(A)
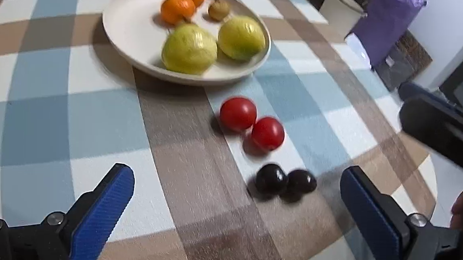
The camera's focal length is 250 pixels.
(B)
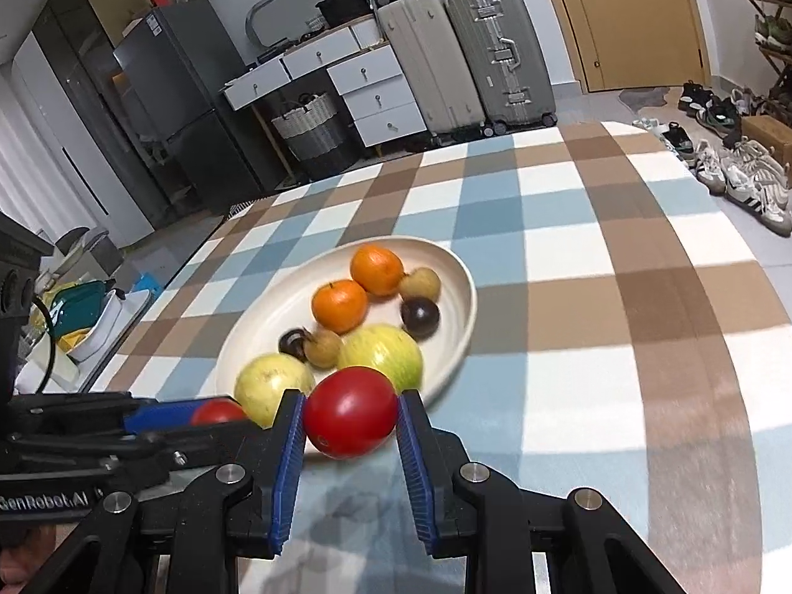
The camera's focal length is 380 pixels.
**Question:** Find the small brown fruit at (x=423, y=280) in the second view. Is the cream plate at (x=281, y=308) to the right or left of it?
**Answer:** Left

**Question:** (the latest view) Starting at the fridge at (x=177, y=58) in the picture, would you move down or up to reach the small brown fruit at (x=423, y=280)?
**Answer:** Down

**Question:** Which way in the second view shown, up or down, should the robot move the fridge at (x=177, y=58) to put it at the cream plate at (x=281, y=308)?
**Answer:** Down

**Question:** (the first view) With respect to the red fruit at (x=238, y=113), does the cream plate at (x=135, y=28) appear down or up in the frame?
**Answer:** Up

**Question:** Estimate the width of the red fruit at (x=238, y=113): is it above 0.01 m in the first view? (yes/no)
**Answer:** Yes

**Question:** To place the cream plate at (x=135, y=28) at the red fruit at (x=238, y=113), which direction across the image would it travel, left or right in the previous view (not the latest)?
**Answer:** Right

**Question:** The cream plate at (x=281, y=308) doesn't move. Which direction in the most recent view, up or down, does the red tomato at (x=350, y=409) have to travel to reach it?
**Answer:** Up

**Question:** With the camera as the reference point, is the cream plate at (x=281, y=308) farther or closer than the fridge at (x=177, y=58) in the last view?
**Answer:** Closer

